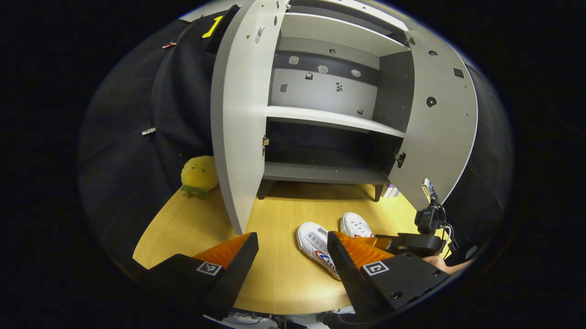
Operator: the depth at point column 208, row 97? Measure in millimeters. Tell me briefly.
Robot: Looking through the camera, point column 208, row 97 is about 594 mm away.
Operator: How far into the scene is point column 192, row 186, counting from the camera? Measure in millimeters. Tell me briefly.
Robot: The range from the camera to point column 192, row 186 is 440 mm.
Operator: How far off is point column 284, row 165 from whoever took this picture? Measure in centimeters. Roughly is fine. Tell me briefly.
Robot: In camera coordinates, point column 284, row 165 has a depth of 49 cm.
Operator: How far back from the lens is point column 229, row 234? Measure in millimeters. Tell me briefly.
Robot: The depth of point column 229, row 234 is 351 mm.
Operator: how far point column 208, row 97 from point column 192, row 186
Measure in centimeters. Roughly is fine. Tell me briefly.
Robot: Between point column 208, row 97 and point column 192, row 186, the distance is 53 cm.
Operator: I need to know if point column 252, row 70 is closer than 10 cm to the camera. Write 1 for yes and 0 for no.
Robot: 0
